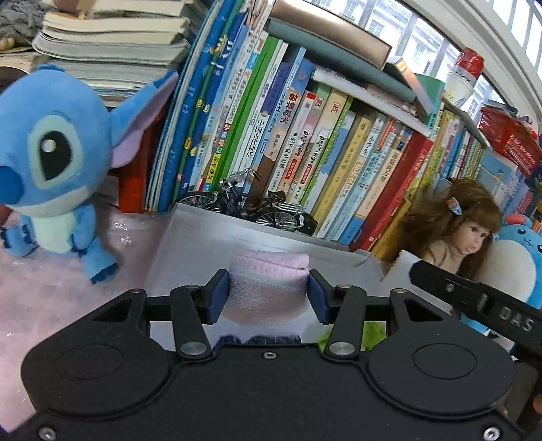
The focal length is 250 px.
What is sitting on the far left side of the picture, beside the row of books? A blue plush toy
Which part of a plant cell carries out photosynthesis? The chloroplast
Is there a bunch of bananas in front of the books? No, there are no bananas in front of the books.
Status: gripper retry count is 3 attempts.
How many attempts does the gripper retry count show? The gripper retry count shows 3 attempts.
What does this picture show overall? A black robotic gripper reaches toward a pale pinkish object in front of a row of upright books, with plush toys, a doll and other items around it.
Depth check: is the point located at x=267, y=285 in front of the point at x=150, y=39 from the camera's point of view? Yes.
